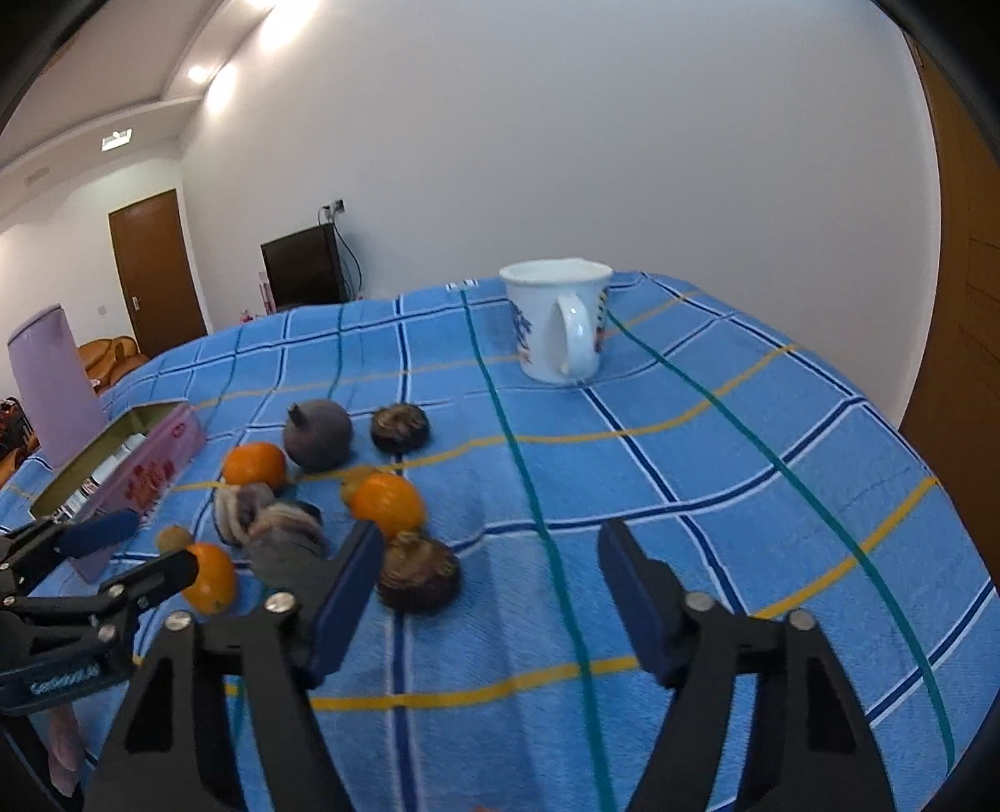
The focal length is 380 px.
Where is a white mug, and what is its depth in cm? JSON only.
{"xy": [557, 297], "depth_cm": 28.2}
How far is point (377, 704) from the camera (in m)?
0.117
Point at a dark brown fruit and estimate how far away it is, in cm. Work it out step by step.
Position in the image: (400, 426)
Endpoints: (370, 434), (429, 423)
Apparent size = sqrt((429 - 370)**2 + (434 - 423)**2) = 60 px
Physical size ~ 4.1 cm
Distance = focal length * physical size / apparent size = 380 * 4.1 / 60 = 26.0 cm
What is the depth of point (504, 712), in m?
0.110
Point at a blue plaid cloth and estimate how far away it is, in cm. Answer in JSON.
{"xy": [744, 463], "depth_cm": 19.8}
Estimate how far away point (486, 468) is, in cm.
22.7
